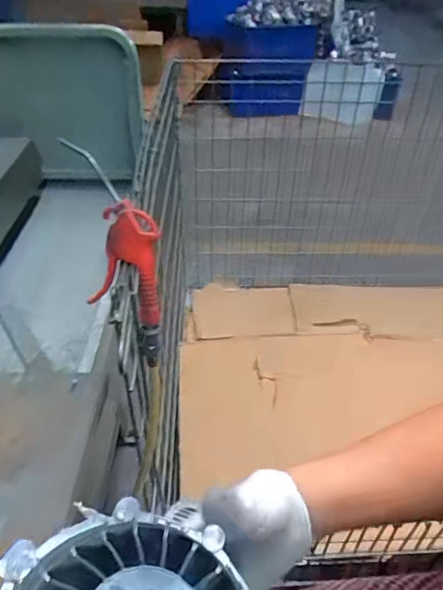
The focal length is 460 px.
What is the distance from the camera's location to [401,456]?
0.355 m

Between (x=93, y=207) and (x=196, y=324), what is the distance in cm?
68.9

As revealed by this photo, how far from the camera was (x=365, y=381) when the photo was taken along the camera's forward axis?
1.456 m

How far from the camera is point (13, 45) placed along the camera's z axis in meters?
0.818

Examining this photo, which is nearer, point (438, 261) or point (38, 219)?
point (38, 219)

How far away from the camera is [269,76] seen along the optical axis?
1.182 metres

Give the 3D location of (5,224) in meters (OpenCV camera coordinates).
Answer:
(-0.349, -0.115, 0.745)

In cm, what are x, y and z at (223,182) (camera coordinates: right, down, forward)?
(0.6, -34.3, 140.4)

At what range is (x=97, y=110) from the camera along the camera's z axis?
0.910 m

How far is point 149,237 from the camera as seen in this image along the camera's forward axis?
1.550 ft

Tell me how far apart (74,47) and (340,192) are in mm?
1005

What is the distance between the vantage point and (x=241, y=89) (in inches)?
47.31

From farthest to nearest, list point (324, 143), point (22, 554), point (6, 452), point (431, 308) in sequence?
point (431, 308), point (324, 143), point (6, 452), point (22, 554)

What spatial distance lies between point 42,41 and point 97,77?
10.2 centimetres

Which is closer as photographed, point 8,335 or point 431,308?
point 8,335

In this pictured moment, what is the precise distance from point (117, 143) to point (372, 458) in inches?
32.84

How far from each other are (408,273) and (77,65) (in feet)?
3.978

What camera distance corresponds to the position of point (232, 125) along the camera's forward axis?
1719mm

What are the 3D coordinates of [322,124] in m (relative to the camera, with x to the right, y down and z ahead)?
(0.286, -0.482, 1.299)

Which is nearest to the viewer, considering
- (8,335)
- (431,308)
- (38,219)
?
(8,335)

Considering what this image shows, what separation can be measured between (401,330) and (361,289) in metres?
0.196

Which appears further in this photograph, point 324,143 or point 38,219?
point 324,143

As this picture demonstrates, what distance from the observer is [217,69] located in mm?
1136
